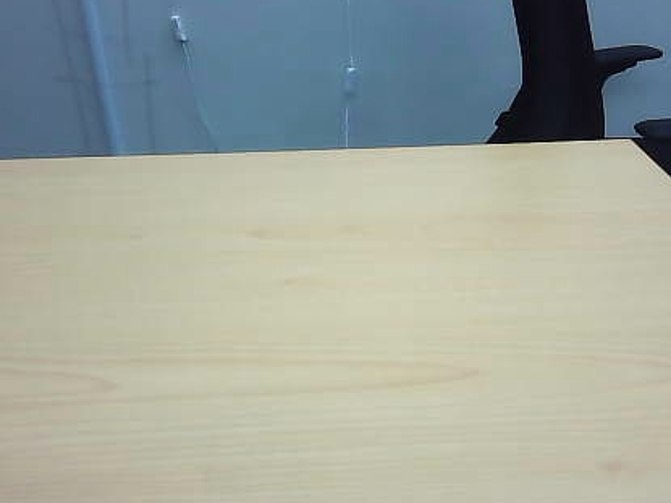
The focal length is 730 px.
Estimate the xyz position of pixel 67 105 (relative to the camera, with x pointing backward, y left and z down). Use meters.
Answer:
(-1.856, 0.658, -0.358)

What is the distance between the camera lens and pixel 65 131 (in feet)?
6.18

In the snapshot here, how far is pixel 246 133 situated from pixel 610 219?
1430mm

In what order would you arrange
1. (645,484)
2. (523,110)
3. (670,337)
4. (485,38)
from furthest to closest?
(485,38) → (523,110) → (670,337) → (645,484)

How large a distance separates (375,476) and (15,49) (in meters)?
1.76

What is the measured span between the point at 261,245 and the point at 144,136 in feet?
4.76

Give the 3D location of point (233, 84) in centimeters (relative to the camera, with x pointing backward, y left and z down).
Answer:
(-182.3, 24.9, -40.8)

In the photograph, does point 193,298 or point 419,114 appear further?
point 419,114

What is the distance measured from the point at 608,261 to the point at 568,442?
18.5cm

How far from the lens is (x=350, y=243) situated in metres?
0.53

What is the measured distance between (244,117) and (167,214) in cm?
130.0

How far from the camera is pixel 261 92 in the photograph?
1.83m

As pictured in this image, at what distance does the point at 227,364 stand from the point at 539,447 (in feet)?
0.56

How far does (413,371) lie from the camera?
15.34 inches

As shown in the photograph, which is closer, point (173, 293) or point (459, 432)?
point (459, 432)

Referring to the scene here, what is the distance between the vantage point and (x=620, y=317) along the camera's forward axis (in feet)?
1.38

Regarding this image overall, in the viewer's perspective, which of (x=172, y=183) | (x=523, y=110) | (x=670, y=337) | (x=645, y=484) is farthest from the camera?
(x=523, y=110)

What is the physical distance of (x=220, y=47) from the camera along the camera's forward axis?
1786 mm

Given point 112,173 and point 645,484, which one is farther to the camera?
point 112,173

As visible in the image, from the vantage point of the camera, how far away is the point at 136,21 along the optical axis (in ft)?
5.80

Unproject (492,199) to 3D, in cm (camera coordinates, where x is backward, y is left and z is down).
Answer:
(-58.1, -12.5, -4.1)

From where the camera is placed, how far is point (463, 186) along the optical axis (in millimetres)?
608

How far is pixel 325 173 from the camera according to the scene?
0.65 meters
